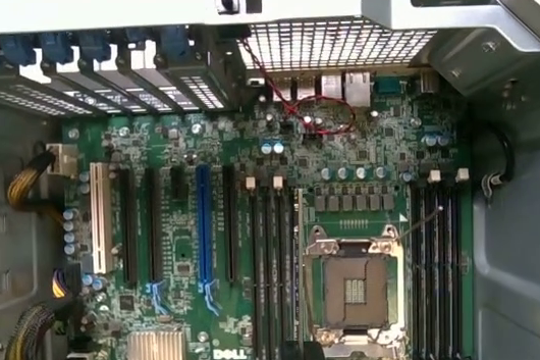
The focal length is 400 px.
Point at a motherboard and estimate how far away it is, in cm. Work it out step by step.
Location: (227, 235)
Edge pixels: (65, 246), (471, 238)
Size in pixels = √((471 - 65)² + (246 - 238)²) = 406 px
True size ≈ 31.3 cm
Distance = focal length × true size / size in pixels = 400 × 31.3 / 406 = 30.8 cm
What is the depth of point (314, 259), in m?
0.311
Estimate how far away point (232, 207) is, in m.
0.306
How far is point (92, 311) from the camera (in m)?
0.321
